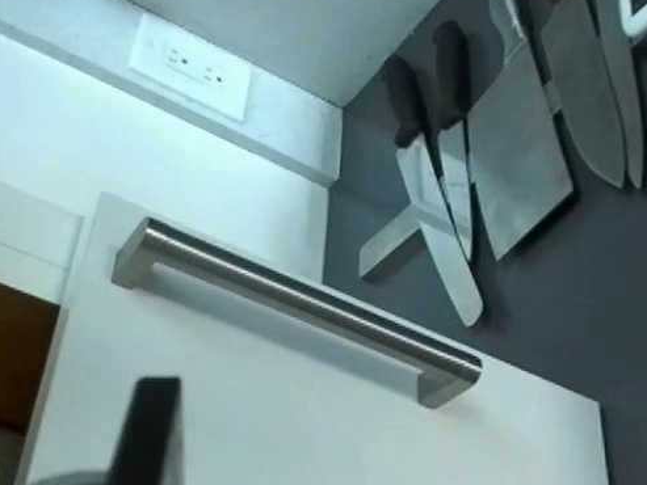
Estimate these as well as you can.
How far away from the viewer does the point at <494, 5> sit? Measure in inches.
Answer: 31.6 in
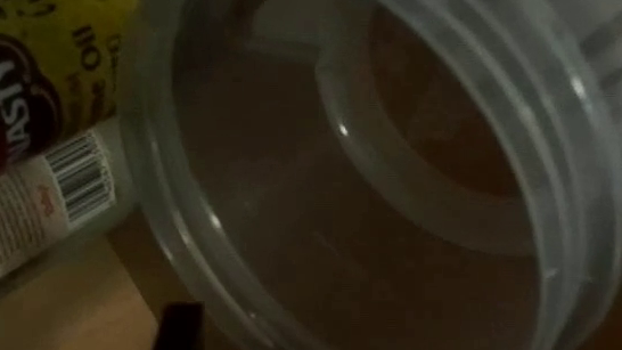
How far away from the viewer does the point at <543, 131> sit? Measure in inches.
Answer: 5.2 in
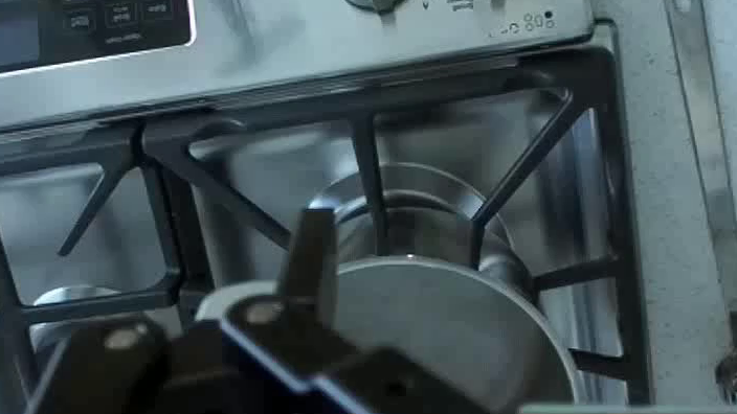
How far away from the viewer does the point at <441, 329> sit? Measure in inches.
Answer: 17.9 in
